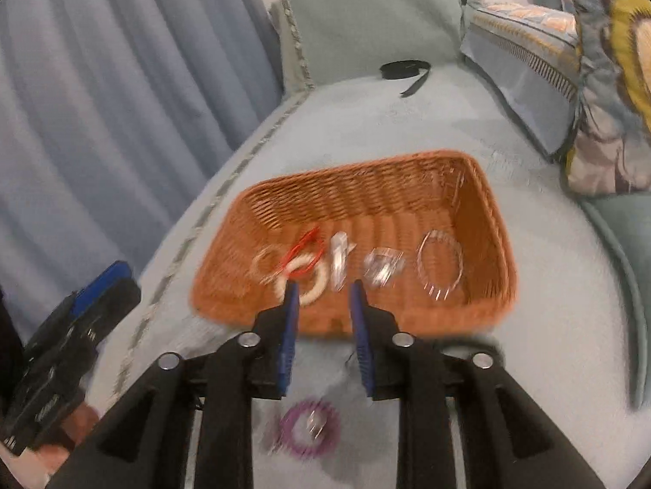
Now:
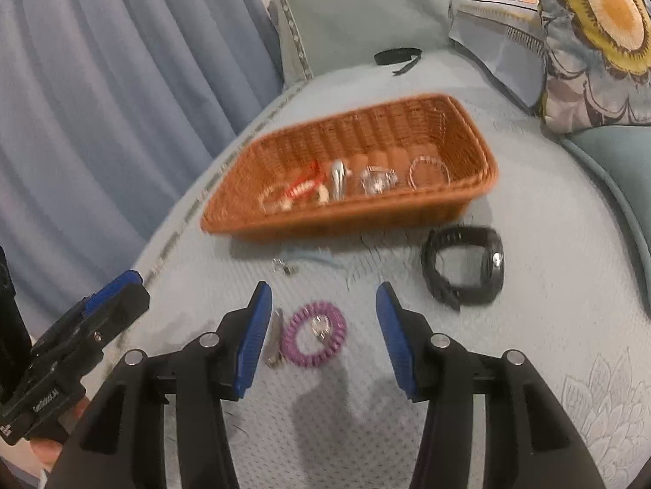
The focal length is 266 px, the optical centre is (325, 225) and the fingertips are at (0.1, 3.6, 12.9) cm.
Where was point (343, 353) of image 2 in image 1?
[336, 451]
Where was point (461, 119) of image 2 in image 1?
[482, 194]
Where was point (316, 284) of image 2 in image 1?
[312, 380]
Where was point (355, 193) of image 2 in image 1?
[357, 276]
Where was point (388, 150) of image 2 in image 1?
[395, 215]
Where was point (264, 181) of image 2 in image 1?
[257, 240]
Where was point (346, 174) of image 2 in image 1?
[347, 250]
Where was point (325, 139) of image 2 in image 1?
[325, 194]
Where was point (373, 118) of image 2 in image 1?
[381, 176]
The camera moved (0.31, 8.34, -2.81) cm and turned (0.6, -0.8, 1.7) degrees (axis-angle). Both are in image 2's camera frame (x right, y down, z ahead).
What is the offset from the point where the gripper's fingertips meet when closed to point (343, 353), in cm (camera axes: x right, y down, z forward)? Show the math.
Same point in image 1: (336, 451)
Lens distortion: too large to triangulate
Depth ≈ 18.0 cm
Right of the camera ≈ 1.3 cm
Down from the camera ≈ 9.5 cm
Offset = (right, down, depth) - fingertips = (1.3, 9.5, 18.0) - (0.1, 3.6, 12.9) = (1.2, 5.9, 5.1) cm
Between the fingers? no
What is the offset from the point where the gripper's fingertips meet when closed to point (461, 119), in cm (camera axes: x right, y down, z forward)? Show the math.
Same point in image 1: (482, 194)
Lens distortion: too large to triangulate
Depth ≈ 22.5 cm
Right of the camera ≈ 13.6 cm
Down from the camera ≈ -10.6 cm
Offset = (right, down, depth) - fingertips = (13.6, -10.6, 22.5) - (0.1, 3.6, 12.9) = (13.5, -14.2, 9.6) cm
Between the fingers? no
